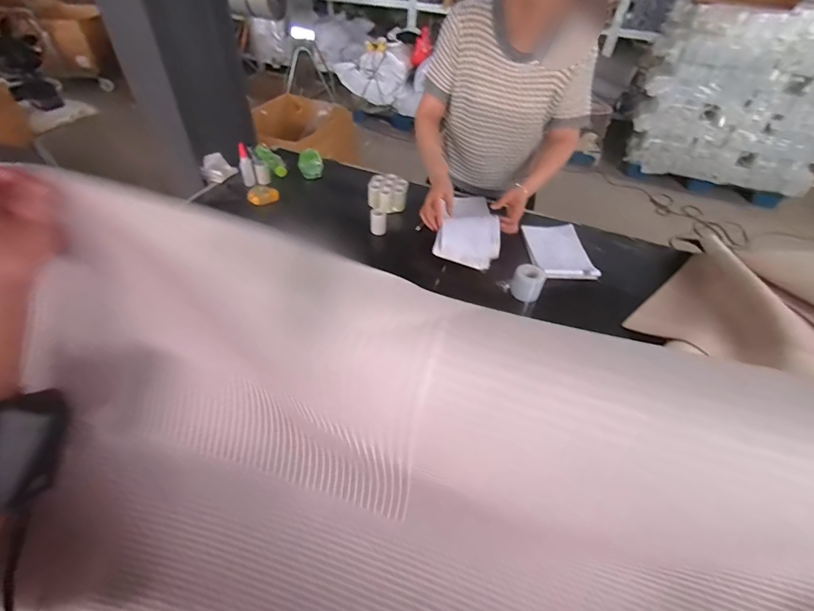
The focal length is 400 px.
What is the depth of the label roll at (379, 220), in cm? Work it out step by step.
Opposite edges: (378, 208), (378, 236)
Physical span ≈ 7.7 cm
Span in pixels = 236 − 208 = 28 px
Depth = focal length × physical span ÷ span in pixels = 400 × 7.7 ÷ 28 = 110.0 cm
